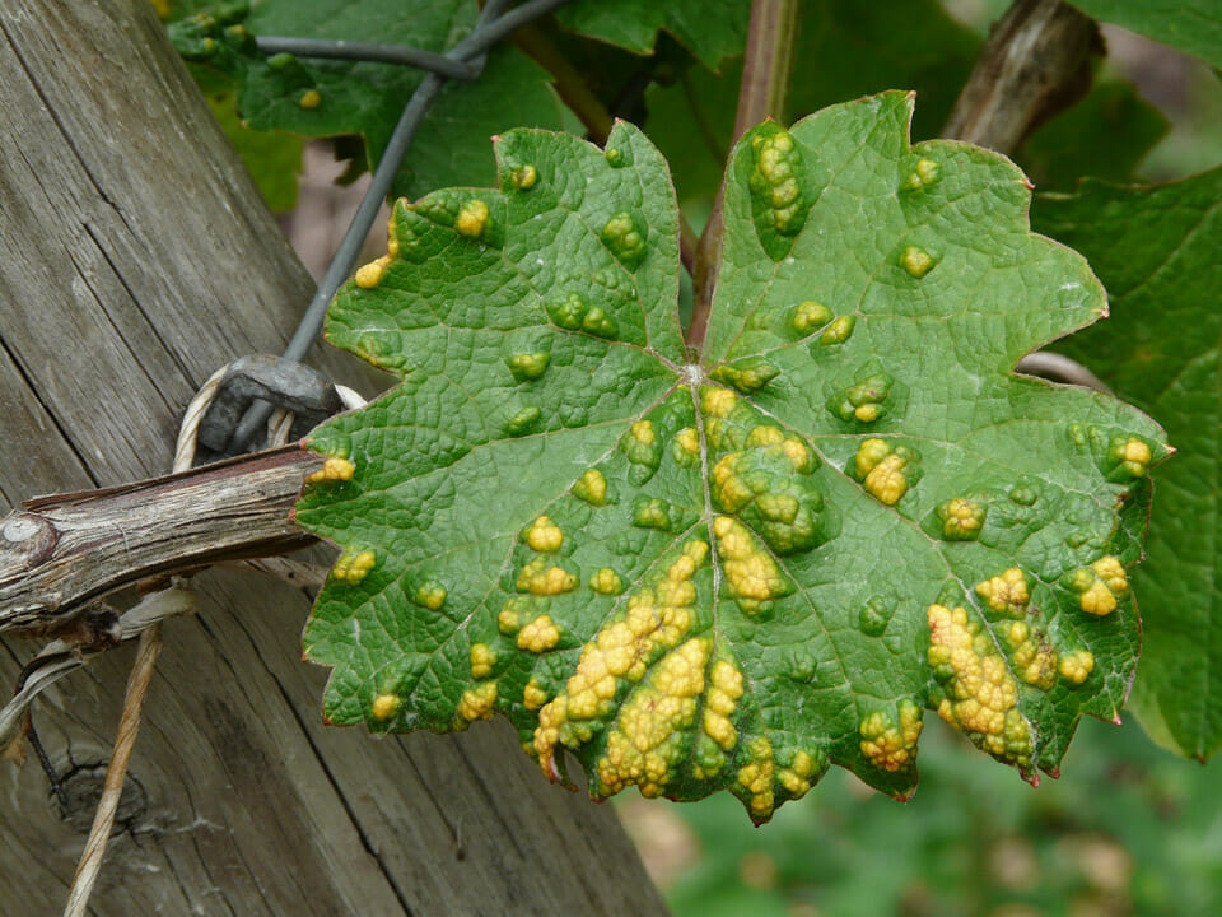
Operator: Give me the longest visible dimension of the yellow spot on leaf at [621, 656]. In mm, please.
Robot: About 40 mm.
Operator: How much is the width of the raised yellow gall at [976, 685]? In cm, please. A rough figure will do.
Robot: About 1 cm.
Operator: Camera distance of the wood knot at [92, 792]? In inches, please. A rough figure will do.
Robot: About 11 in.
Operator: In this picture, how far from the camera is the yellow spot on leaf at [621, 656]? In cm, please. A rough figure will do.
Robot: About 25 cm.
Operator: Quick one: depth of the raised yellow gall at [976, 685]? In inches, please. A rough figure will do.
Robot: About 10 in.
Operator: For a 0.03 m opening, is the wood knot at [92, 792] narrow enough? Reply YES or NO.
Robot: YES.
